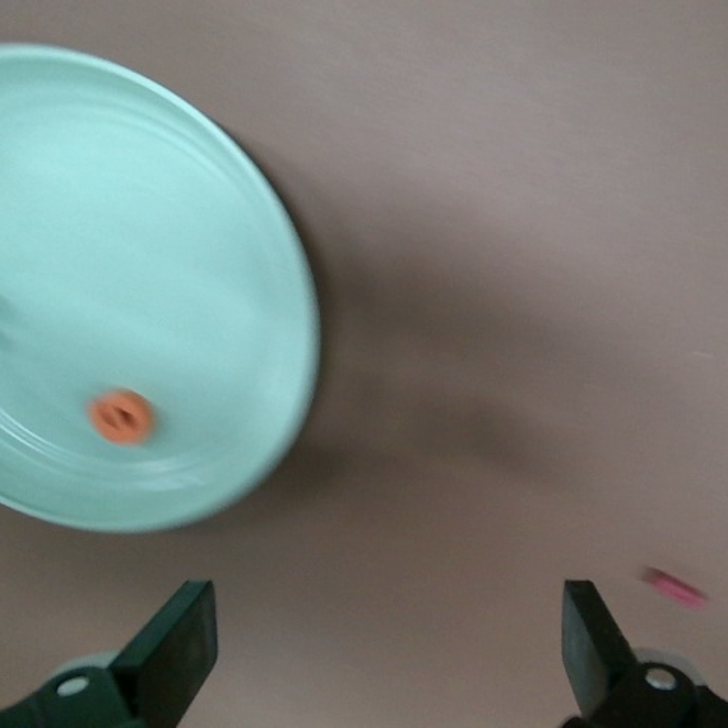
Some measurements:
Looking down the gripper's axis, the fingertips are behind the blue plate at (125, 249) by 9 centimetres.
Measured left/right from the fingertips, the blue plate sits 12 centimetres to the left.
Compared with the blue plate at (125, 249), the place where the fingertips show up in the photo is lower.
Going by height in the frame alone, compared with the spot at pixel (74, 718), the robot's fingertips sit higher.
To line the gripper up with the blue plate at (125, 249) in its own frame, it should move 12 centimetres to the left and 11 centimetres up.
